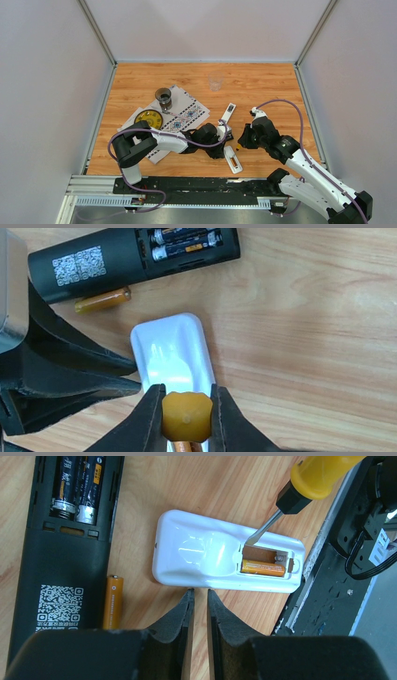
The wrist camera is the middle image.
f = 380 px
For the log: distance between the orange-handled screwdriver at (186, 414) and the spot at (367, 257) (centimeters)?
15.4
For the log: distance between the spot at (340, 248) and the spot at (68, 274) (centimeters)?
17.4
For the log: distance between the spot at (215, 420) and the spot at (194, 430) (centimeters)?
1.3
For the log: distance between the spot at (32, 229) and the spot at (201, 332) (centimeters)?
15.4
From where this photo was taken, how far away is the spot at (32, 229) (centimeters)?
28.0
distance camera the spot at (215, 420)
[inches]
4.1
